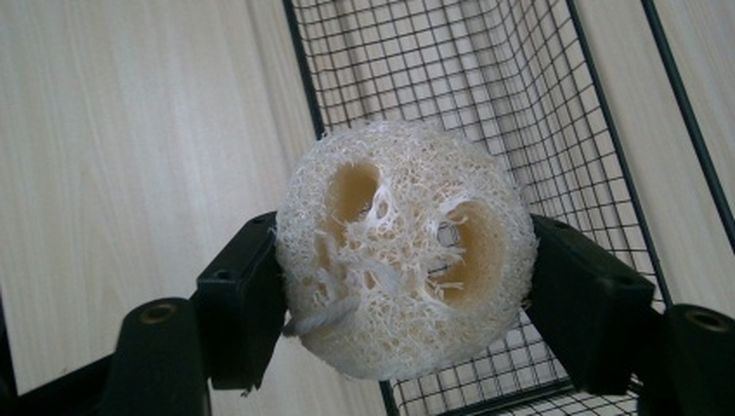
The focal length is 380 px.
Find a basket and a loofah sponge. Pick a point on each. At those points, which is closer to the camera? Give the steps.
Basket: pixel (475, 65), depth ≈ 27.3 cm
Loofah sponge: pixel (406, 247), depth ≈ 7.2 cm
Comparison: 7.2 < 27.3
Answer: loofah sponge
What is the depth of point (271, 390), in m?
0.251
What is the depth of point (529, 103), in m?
0.270
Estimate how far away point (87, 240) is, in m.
0.260
